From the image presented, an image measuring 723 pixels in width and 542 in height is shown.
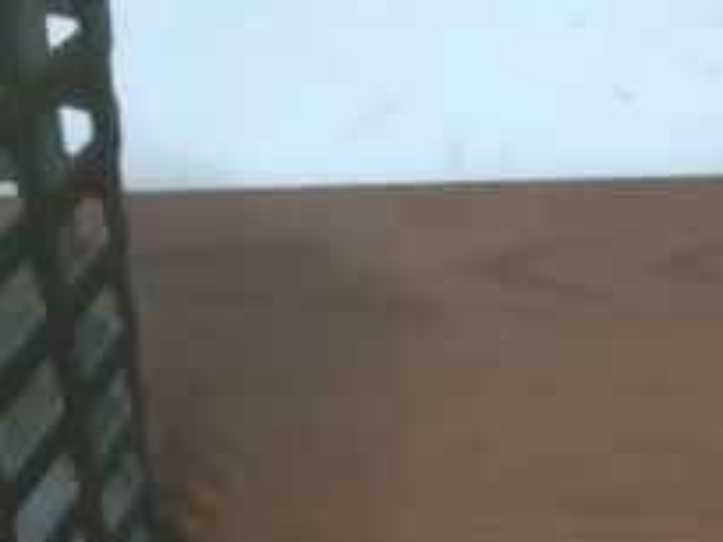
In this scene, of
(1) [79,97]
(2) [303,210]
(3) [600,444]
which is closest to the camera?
(1) [79,97]

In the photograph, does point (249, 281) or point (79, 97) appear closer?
point (79, 97)

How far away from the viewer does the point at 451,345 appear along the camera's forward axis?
47.3cm

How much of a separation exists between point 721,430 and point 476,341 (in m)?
0.112

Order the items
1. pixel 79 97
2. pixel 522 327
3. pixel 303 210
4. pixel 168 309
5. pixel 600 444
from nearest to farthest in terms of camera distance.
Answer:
pixel 79 97
pixel 600 444
pixel 522 327
pixel 168 309
pixel 303 210

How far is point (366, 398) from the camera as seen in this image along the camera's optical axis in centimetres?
44.4

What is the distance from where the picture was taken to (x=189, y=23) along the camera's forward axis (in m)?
0.610

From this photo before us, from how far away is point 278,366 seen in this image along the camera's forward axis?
1.548ft

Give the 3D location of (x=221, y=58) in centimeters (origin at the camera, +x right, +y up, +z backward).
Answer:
(-7.1, 10.8, -61.6)

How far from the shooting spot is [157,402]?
1.495ft

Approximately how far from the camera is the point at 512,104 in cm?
60.4

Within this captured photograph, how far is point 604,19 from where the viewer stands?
1.898 feet

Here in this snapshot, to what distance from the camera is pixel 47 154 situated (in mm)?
238

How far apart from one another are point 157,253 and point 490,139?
182 mm

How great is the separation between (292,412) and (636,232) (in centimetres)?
20.8

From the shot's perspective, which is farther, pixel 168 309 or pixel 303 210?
pixel 303 210

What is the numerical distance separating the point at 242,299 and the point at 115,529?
0.245 metres

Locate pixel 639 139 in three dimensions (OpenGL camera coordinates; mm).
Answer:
(146, 68, -603)

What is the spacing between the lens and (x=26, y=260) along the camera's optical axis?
23.5cm

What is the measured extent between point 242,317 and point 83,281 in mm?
256

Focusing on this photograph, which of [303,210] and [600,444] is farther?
[303,210]

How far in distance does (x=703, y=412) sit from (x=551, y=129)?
0.231 m

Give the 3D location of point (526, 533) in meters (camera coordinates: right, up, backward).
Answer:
(0.053, -0.085, -0.363)
